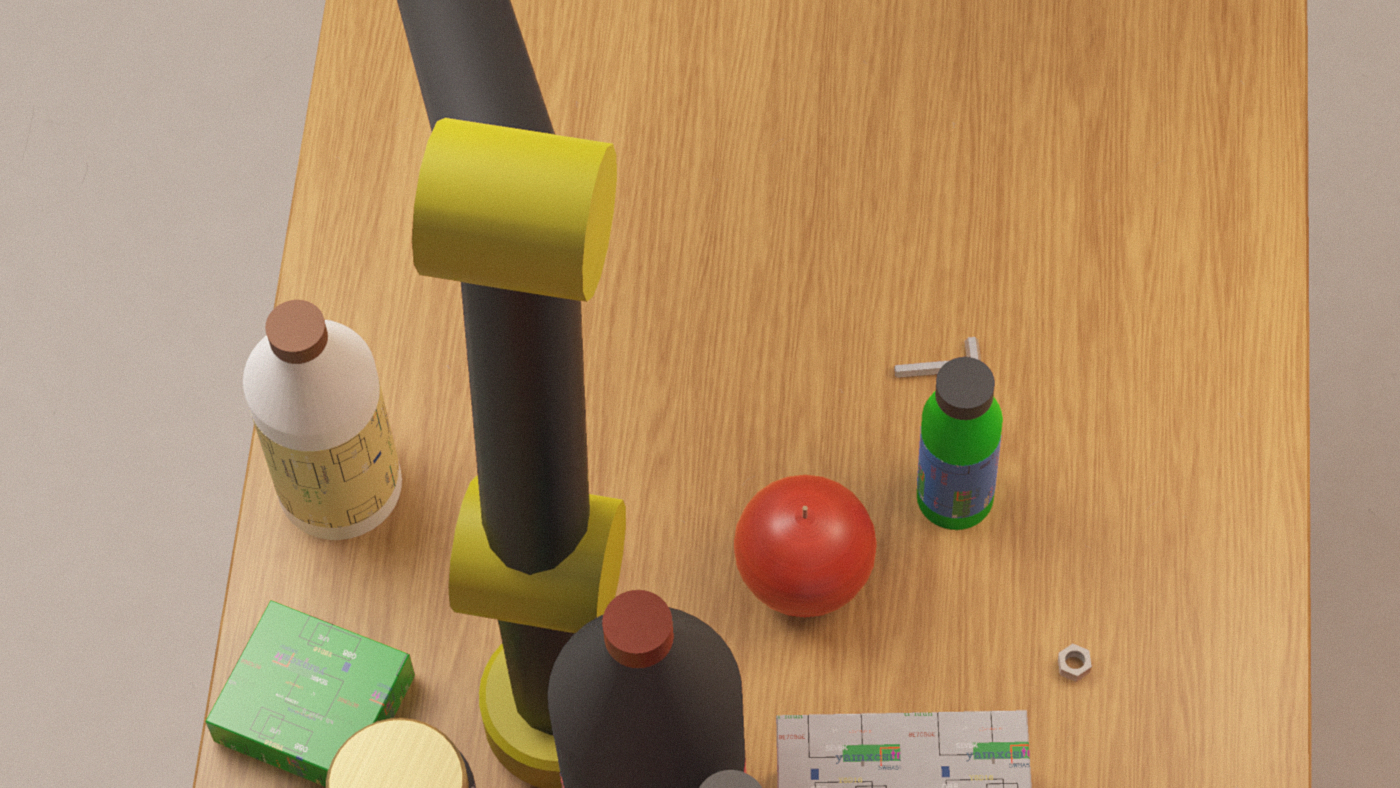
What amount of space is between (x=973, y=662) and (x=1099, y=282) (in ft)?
0.81

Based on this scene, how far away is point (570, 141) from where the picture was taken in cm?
131.9

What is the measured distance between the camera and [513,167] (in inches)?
51.38

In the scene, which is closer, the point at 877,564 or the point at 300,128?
the point at 877,564

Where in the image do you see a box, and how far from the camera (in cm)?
(306, 691), 168.6 cm

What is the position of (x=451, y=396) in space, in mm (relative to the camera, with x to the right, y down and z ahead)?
(-138, 1, 1800)

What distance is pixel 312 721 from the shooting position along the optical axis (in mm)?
1677

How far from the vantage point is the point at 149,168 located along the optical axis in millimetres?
2647

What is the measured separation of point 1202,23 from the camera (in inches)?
74.96

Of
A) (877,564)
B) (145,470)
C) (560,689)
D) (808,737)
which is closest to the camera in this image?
(560,689)

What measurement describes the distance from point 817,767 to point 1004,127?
0.45 metres

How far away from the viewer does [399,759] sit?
5.164ft

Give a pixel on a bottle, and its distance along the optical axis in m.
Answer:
(959,446), 1.669 m

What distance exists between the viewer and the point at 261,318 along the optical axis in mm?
2577

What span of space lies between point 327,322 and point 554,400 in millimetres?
299

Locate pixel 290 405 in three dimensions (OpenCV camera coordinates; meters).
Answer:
(-0.208, 0.006, 1.644)

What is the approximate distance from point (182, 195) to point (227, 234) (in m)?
0.06

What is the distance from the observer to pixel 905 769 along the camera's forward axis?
1605mm

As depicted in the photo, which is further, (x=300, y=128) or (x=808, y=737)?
(x=300, y=128)
